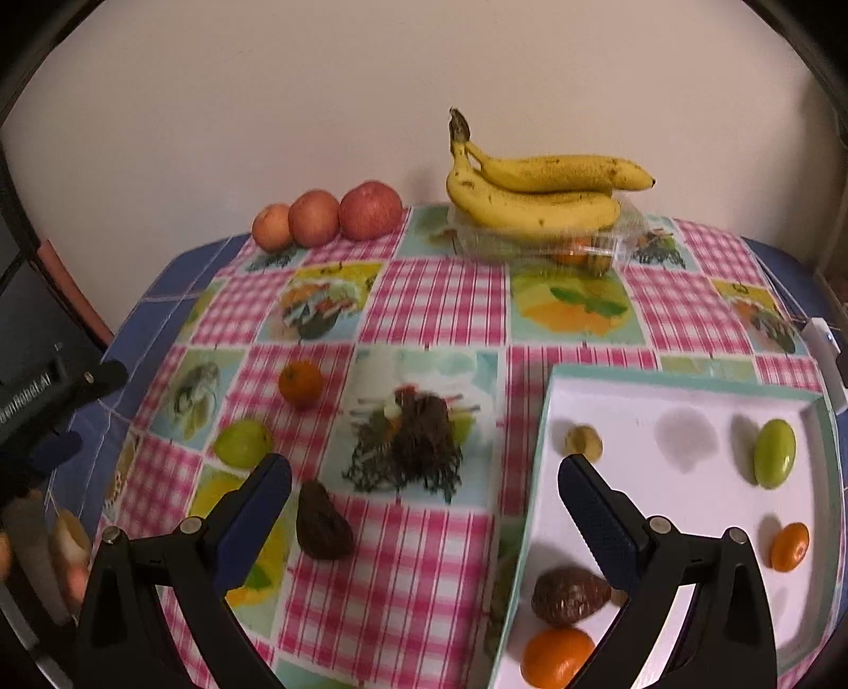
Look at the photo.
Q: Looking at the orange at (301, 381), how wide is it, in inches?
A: 1.4
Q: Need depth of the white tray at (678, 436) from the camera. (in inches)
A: 6.6
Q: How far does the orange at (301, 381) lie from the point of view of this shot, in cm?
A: 22.9
